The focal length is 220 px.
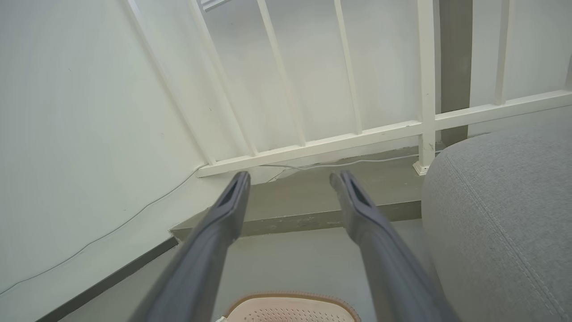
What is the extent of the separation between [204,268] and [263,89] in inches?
37.95

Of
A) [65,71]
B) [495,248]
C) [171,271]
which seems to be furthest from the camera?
[65,71]

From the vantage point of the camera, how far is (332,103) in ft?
3.164

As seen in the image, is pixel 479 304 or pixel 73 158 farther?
pixel 73 158

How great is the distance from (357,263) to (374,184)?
0.961 feet

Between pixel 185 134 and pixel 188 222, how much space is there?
373mm

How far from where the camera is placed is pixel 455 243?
0.318 metres

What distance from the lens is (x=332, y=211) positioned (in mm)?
725

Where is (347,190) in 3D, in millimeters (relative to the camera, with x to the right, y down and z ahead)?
(27, 14, 95)

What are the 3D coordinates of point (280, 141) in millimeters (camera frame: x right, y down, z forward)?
(-30, -87, 1066)

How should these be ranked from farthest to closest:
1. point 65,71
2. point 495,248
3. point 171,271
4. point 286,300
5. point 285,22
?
1. point 285,22
2. point 65,71
3. point 286,300
4. point 495,248
5. point 171,271

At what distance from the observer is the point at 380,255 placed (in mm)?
67

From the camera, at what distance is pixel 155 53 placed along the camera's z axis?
0.722 m

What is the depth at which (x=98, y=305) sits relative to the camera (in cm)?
75.6

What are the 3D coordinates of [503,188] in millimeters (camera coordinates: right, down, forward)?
(292, 40, 281)

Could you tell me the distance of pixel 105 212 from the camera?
2.504 ft

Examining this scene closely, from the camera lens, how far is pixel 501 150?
33.4 centimetres

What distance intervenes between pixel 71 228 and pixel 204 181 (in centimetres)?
47.4

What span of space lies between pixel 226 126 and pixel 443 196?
2.687 ft

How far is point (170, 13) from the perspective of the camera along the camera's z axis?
740mm

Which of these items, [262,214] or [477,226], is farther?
[262,214]

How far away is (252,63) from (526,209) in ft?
3.031
